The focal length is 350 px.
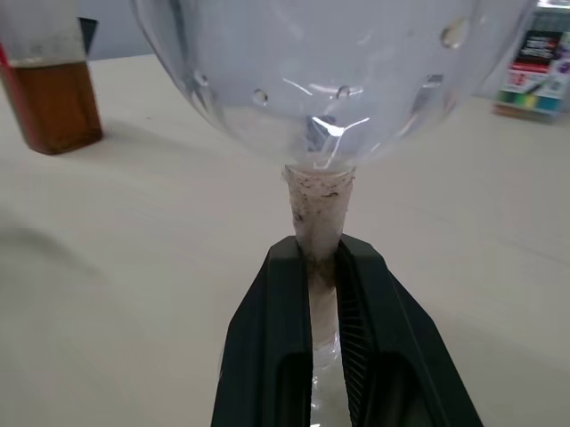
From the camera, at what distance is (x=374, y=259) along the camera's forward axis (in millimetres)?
79

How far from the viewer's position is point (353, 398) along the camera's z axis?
71 millimetres

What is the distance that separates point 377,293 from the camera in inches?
2.69

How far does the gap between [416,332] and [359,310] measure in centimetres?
1.1

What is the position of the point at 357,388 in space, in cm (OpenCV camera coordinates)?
(1.5, 3.4, 6.8)

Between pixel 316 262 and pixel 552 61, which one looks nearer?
pixel 316 262

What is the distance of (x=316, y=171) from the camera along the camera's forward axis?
7.2 centimetres

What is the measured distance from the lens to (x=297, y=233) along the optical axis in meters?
0.084

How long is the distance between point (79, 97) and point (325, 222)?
305mm

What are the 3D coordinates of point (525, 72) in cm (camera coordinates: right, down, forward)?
(30.2, -17.5, 43.0)

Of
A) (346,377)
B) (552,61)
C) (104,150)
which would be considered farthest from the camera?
(552,61)

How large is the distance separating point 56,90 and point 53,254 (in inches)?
6.51

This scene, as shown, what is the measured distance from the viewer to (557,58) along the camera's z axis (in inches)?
16.34

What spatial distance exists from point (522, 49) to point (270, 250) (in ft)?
1.673

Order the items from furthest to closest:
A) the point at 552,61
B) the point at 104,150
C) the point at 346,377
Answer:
the point at 552,61, the point at 104,150, the point at 346,377

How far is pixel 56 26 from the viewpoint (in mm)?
271

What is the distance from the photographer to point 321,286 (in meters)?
0.092

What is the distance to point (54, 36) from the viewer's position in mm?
271

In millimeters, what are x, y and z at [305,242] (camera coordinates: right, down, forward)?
(6, 7, 84)

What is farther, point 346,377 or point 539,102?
point 539,102

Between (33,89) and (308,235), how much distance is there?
28.8 cm
